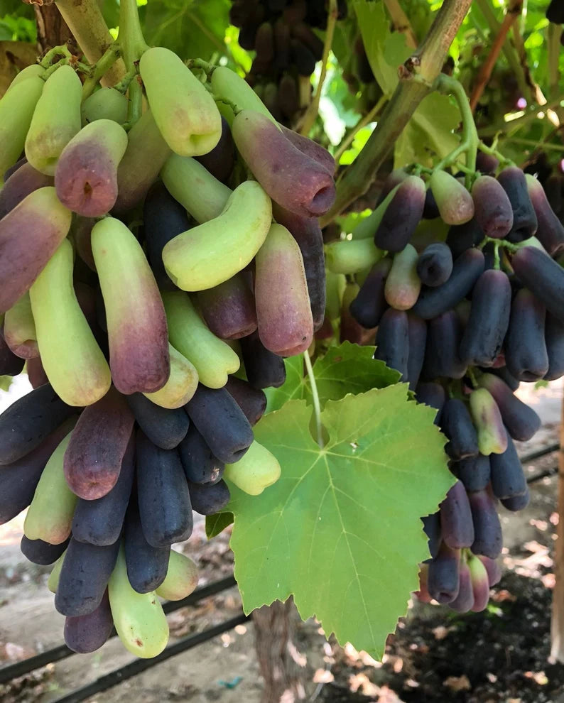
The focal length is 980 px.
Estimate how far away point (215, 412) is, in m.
0.24
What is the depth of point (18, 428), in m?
0.25
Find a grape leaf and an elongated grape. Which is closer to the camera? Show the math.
Grape leaf: at (342, 513), depth ≈ 31.0 cm
Elongated grape: at (131, 309), depth ≈ 22.2 cm
Depths: 22.2 < 31.0
Closer to the camera: elongated grape
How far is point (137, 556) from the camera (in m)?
0.25
